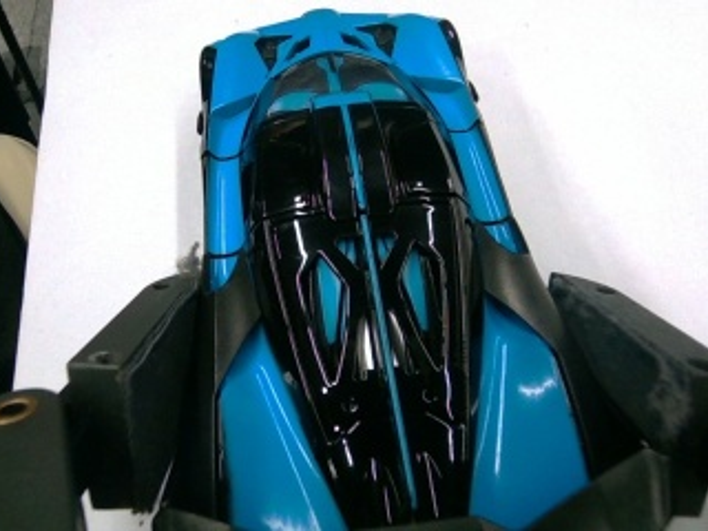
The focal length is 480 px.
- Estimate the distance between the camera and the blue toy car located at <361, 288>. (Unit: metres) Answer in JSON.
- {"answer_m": 0.079}
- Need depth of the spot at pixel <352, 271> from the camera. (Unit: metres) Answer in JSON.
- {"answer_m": 0.080}
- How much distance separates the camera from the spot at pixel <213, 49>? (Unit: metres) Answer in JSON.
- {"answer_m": 0.120}
